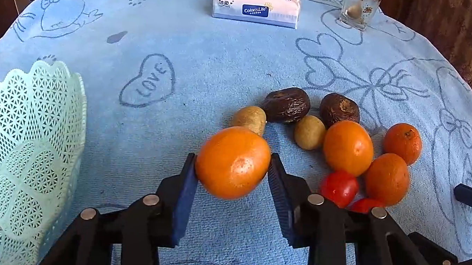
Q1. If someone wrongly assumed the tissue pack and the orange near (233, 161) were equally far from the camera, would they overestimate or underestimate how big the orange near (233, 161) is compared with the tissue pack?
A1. overestimate

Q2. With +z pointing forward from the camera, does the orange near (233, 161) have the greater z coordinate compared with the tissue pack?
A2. no

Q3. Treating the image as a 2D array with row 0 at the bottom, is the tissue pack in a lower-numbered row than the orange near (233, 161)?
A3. no

